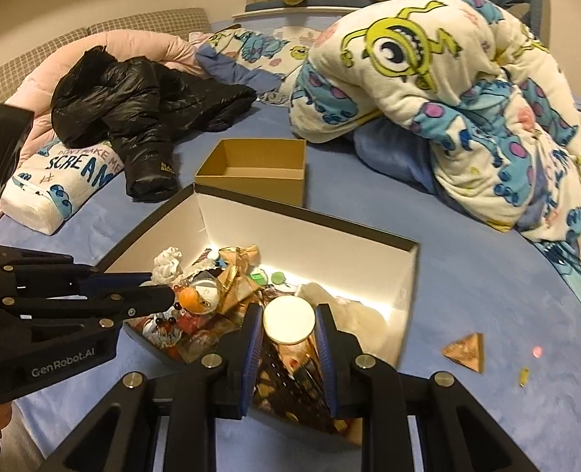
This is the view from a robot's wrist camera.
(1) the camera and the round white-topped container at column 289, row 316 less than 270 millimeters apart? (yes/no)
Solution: Yes
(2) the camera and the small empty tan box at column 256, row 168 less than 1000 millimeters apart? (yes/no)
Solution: Yes
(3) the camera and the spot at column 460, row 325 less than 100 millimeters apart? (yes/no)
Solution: No
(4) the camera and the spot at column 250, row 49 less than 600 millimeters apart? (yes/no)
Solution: No
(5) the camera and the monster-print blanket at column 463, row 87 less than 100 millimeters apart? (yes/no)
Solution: No
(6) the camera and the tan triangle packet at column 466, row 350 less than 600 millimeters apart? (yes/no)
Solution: Yes
